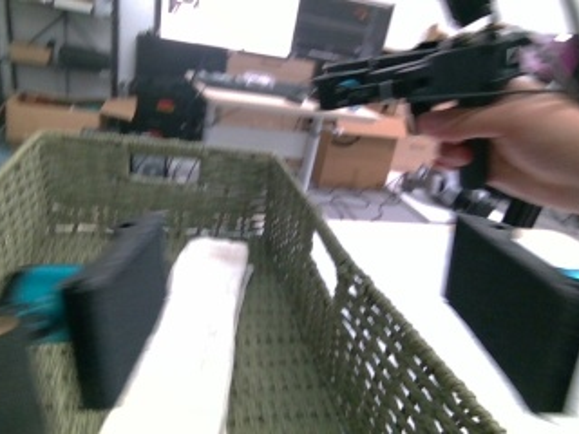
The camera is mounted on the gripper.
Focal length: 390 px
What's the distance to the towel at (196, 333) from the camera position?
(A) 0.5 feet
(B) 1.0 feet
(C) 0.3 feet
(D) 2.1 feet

B

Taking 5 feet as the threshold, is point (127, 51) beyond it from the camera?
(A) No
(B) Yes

B

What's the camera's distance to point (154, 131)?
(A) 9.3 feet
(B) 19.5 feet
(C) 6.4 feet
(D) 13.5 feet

A

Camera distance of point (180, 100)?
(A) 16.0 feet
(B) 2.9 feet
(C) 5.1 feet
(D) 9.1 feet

D

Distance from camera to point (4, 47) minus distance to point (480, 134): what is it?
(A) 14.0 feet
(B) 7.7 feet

B

